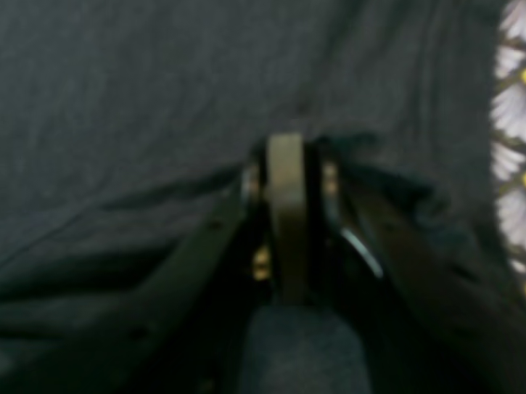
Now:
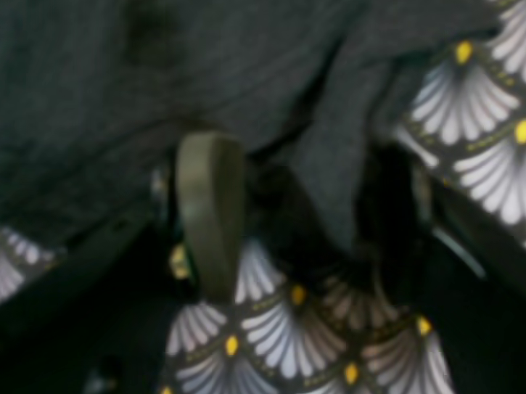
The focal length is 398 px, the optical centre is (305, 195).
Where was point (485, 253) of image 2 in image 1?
on the gripper
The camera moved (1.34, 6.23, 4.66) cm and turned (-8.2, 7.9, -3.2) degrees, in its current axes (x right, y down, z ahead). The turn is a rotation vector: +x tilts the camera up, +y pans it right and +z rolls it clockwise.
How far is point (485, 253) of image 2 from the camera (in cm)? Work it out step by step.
Same point in image 1: it moves with the camera, so can't triangulate
Estimated depth ~ 7.0 cm
